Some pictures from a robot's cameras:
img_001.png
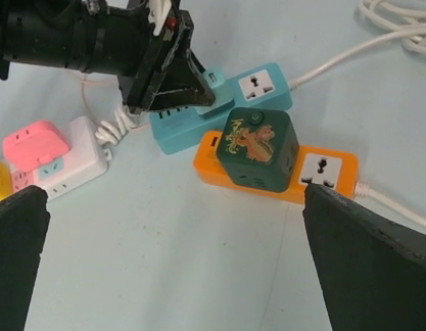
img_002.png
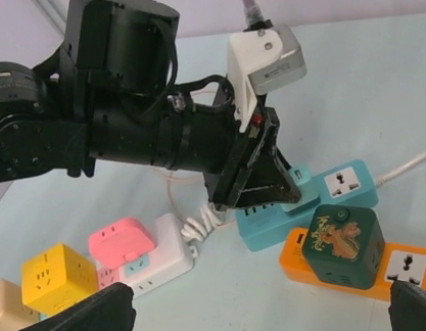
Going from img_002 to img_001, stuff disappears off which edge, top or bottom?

Top

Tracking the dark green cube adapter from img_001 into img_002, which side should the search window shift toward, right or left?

Right

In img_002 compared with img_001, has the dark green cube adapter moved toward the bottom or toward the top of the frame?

Toward the bottom

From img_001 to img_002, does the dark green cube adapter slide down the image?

Yes

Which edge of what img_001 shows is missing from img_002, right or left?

Right

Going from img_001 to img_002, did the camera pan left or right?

Left

